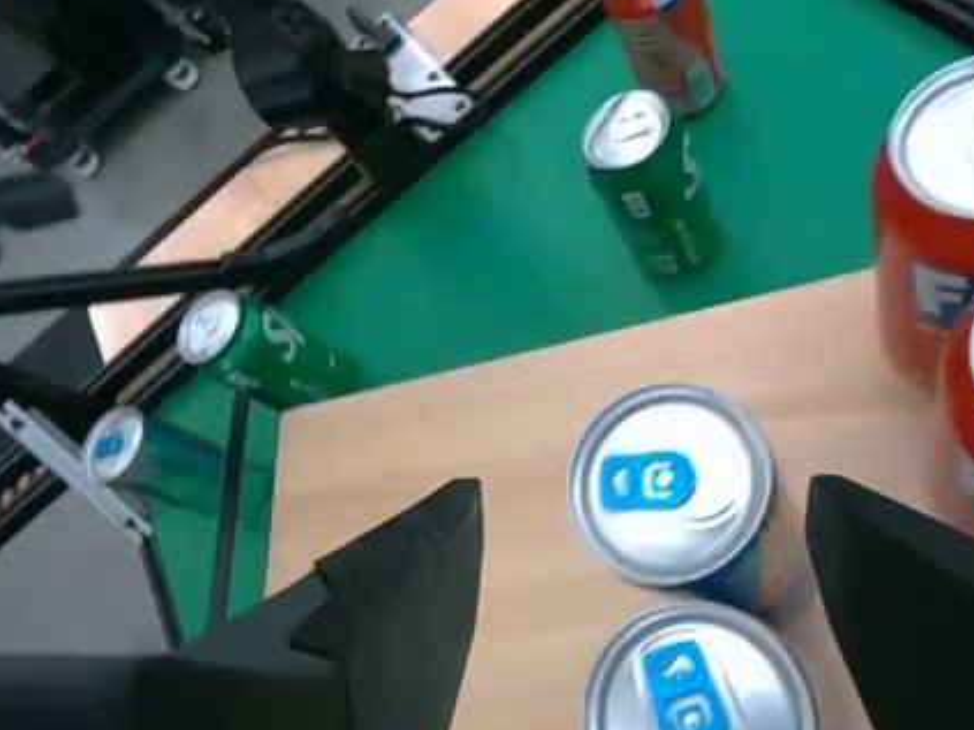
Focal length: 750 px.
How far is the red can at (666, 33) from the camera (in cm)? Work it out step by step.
Actual size ≈ 6.2 cm
Endpoints: (624, 44), (711, 22)
Apparent size = √((711 - 624)² + (44 - 22)²) = 90 px
Depth = focal length × actual size / apparent size = 750 × 6.2 / 90 = 51.7 cm
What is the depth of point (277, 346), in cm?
52.0
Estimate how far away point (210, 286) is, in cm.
62.2
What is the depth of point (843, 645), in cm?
9.4
